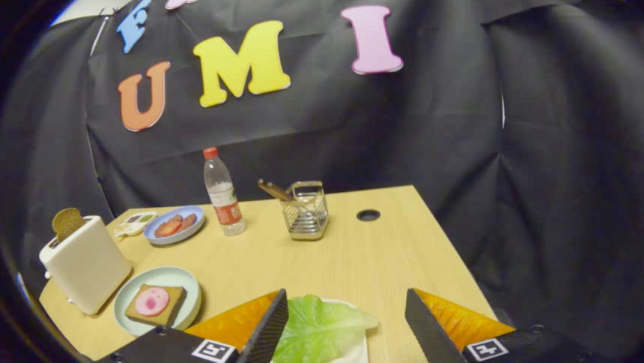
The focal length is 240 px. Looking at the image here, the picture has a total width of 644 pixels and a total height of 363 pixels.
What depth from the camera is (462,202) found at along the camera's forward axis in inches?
31.24

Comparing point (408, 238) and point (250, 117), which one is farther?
point (250, 117)

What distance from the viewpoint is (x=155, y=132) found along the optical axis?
2.711ft

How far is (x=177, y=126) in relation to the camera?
82.3 cm

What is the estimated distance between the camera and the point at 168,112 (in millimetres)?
804

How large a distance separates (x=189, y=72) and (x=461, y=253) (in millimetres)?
1399

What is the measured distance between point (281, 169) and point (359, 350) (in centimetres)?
72.2

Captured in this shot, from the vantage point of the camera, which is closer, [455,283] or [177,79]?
[455,283]

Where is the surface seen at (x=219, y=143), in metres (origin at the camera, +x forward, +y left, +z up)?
(0.837, 0.388, 0.161)

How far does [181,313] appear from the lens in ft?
0.941

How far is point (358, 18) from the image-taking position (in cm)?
62.5

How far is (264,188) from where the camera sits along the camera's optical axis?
1.357ft

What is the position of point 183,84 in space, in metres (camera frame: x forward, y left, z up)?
(0.769, 0.565, 0.439)

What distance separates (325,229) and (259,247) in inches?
6.10

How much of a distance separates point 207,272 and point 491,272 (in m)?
0.996

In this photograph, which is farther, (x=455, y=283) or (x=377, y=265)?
(x=377, y=265)

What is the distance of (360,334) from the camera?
22.4cm

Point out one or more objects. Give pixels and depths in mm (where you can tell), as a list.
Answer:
- clear bottle (222, 193)
- brown bread slice (66, 223)
- wire-mesh holder (305, 212)
- round pink slice (152, 301)
- pale green round plate (180, 282): 365 mm
- cream toaster (85, 265)
